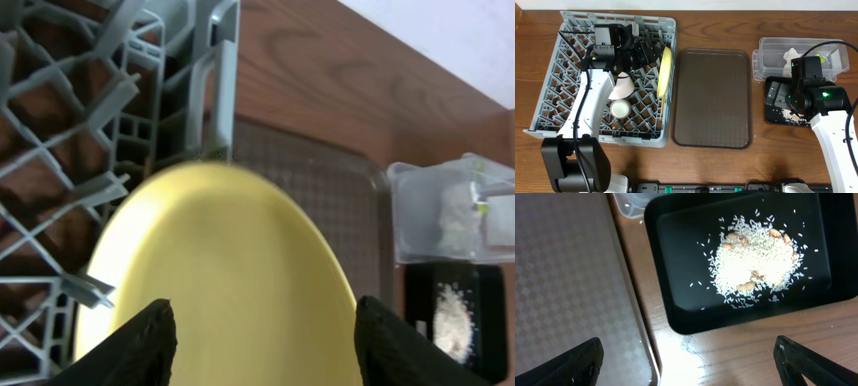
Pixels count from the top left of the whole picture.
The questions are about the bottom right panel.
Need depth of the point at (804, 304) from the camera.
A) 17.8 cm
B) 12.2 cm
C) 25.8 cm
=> C)
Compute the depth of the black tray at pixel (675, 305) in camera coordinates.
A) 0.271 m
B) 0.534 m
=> A)
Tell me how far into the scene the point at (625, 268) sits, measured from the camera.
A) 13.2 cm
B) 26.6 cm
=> B)
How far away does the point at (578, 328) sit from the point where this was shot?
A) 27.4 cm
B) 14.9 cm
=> A)
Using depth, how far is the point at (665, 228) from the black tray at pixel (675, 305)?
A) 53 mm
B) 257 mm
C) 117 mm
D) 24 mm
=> C)
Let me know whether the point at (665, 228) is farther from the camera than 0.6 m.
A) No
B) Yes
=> A)
